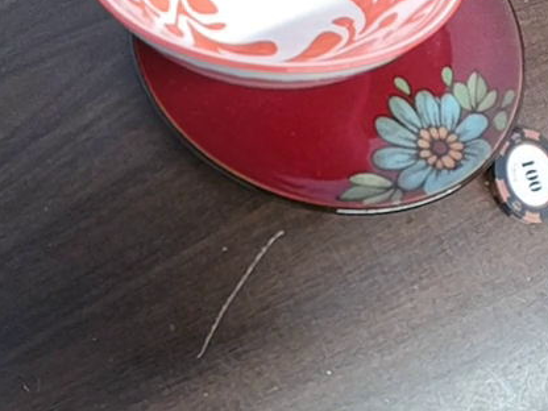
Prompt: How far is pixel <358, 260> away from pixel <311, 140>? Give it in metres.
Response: My estimate is 0.047 m.

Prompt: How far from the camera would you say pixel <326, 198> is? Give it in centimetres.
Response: Looks like 14.7 cm.

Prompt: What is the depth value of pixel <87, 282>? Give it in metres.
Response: Somewhere near 0.153 m.

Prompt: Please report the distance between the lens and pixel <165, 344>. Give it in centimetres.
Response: Its depth is about 15.2 cm.

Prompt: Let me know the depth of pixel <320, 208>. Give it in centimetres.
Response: I'd estimate 14.6 cm.

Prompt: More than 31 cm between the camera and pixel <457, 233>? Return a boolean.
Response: False

